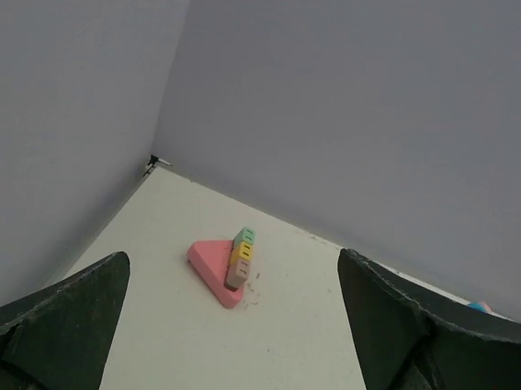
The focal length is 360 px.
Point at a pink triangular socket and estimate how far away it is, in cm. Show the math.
Pixel: (208, 257)
Edges: (208, 240), (223, 306)
Span in pixels = sqrt((223 - 208)**2 + (306 - 240)**2) = 68 px
Actual span ~ 12.2 cm
Depth = focal length * actual span / span in pixels = 360 * 12.2 / 68 = 64.6 cm
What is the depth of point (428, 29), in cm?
64.1
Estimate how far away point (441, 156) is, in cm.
76.1
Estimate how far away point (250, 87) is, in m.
0.766
